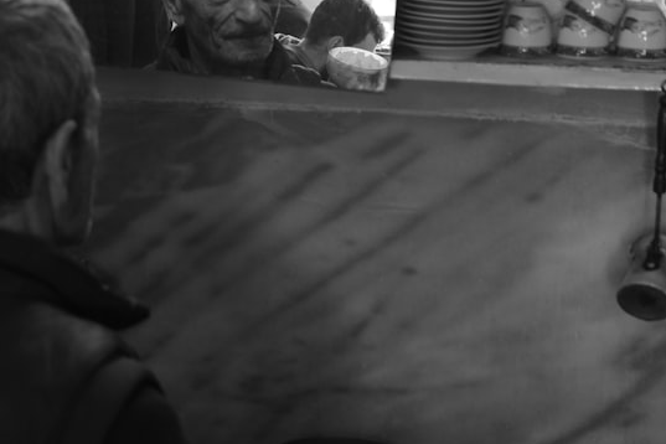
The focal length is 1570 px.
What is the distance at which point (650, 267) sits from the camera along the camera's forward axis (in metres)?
2.14

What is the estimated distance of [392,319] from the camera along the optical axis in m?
2.31

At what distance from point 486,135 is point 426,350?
0.33 meters

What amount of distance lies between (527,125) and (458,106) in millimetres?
102

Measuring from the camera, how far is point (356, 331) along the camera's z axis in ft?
7.62

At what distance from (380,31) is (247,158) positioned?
1.10 ft

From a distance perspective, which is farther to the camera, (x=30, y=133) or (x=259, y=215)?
(x=259, y=215)

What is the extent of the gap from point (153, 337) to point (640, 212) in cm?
74

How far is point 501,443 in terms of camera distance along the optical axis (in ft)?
7.64

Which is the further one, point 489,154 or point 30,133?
point 489,154

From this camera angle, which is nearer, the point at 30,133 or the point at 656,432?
the point at 30,133

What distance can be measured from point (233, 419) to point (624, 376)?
22.9 inches

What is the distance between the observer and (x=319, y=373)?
2.34 m

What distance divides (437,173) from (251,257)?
0.99ft

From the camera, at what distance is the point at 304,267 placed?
2316 millimetres

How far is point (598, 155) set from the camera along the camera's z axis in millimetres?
2229

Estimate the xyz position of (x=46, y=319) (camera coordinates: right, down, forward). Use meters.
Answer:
(-0.21, 0.07, 1.16)

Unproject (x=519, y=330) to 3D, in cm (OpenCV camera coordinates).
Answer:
(27, 16, 229)

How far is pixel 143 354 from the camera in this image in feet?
7.78

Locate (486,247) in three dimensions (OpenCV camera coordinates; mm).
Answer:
(222, 37, 2276)

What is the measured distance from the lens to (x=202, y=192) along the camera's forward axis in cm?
231
